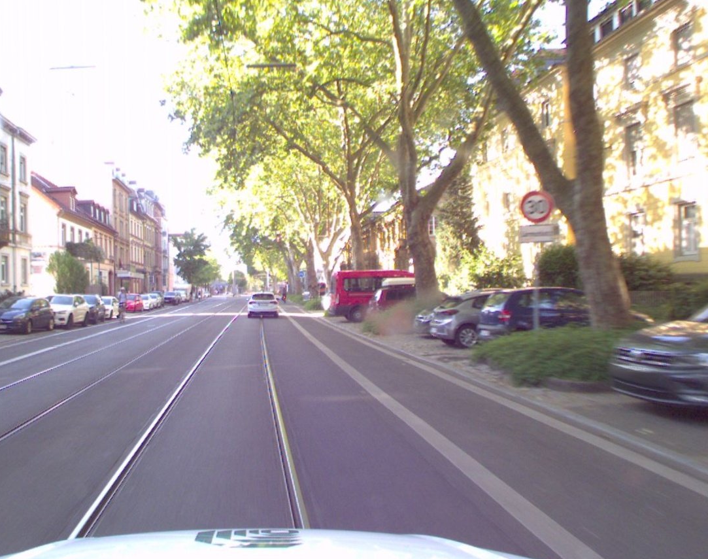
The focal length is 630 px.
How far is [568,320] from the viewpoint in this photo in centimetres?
1504

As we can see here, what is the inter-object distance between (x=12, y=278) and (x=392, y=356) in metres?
31.6

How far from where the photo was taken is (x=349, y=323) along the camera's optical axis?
30.1 metres

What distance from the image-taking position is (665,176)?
28.4 meters

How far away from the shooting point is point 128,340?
18984 mm

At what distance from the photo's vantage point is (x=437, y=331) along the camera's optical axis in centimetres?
1764

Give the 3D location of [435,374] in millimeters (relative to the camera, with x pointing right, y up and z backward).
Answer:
(1389, -1790, -12410)

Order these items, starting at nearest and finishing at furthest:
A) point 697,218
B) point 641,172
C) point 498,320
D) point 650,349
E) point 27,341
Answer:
point 650,349 → point 498,320 → point 27,341 → point 697,218 → point 641,172

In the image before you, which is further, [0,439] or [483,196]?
[483,196]

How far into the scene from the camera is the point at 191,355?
14546mm

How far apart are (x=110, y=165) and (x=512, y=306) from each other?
63.7 m

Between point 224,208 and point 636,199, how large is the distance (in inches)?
1564

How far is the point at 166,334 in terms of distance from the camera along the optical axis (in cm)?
2188

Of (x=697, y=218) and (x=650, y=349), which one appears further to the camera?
(x=697, y=218)

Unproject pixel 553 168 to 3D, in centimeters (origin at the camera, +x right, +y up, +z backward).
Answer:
(345, 199, -1247)

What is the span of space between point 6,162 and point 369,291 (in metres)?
24.6

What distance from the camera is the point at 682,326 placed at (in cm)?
872

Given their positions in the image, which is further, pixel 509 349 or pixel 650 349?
pixel 509 349

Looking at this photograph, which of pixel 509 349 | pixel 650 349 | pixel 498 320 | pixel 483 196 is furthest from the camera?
pixel 483 196

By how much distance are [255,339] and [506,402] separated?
10.8 metres

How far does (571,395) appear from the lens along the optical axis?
10047 millimetres

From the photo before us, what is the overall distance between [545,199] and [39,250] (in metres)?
44.8

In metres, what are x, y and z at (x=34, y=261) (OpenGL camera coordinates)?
(-22.14, 1.21, -40.44)
